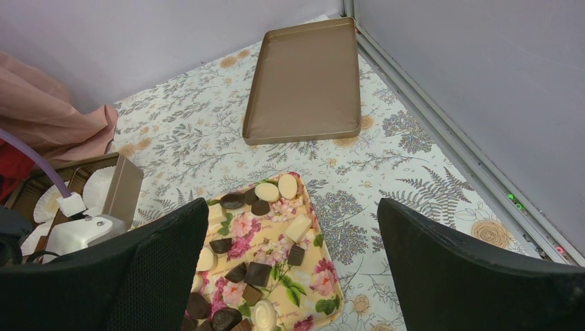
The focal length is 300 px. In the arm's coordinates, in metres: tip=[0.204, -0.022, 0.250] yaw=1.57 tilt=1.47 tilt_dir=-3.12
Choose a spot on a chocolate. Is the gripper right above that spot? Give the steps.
Chocolate: at (259, 270)
Where the gripper would land: (340, 297)
Error right in the picture: about -0.097 m
Error up in the picture: about 0.033 m
Picture right, in the arm's axes = (cos(yaw), sin(yaw)) = (cos(1.57), sin(1.57)) = (0.001, 1.000)
Picture up, in the arm's axes = (-sin(yaw), cos(yaw)) = (-1.000, 0.001)
Move = error right * picture right + error up * picture up = -0.097 * (0.001, 1.000) + 0.033 * (-1.000, 0.001) = (-0.033, -0.097) m
Target = tip + move = (0.204, -0.022) + (-0.033, -0.097) = (0.171, -0.119) m
Distance to move = sqrt((-0.033)^2 + (-0.097)^2) = 0.102 m
Lined up (within 0.02 m)? 0.102 >= 0.02, so no
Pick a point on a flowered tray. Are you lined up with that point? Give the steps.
Flowered tray: at (303, 292)
Where the gripper would land: (340, 297)
Error right in the picture: about -0.044 m
Error up in the picture: about 0.009 m
Picture right, in the arm's axes = (cos(yaw), sin(yaw)) = (cos(1.57), sin(1.57)) = (0.001, 1.000)
Picture up, in the arm's axes = (-sin(yaw), cos(yaw)) = (-1.000, 0.001)
Move = error right * picture right + error up * picture up = -0.044 * (0.001, 1.000) + 0.009 * (-1.000, 0.001) = (-0.009, -0.044) m
Target = tip + move = (0.204, -0.022) + (-0.009, -0.044) = (0.195, -0.066) m
Distance to move = sqrt((-0.009)^2 + (-0.044)^2) = 0.045 m
Lined up (within 0.02 m)? 0.045 >= 0.02, so no
